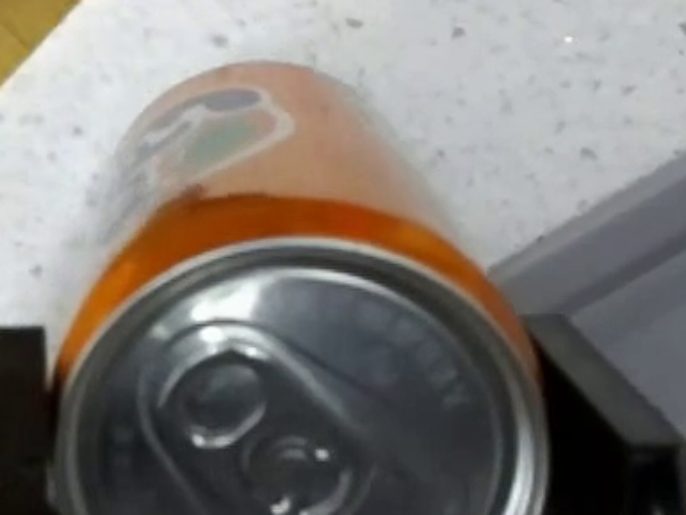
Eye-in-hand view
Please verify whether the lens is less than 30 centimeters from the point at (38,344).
Yes
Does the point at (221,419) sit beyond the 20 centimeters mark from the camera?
No
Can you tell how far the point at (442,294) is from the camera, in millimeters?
Close to 143 millimeters.
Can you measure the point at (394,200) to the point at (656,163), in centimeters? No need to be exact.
About 11 centimeters apart.
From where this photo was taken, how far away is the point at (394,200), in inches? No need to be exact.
Around 6 inches.
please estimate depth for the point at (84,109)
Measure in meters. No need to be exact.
It's 0.25 meters away.
